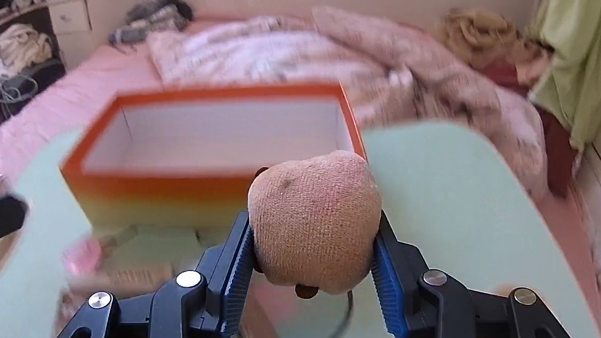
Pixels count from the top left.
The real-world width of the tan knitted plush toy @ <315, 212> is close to 43 mm.
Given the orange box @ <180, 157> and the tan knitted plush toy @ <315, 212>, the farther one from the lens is the orange box.
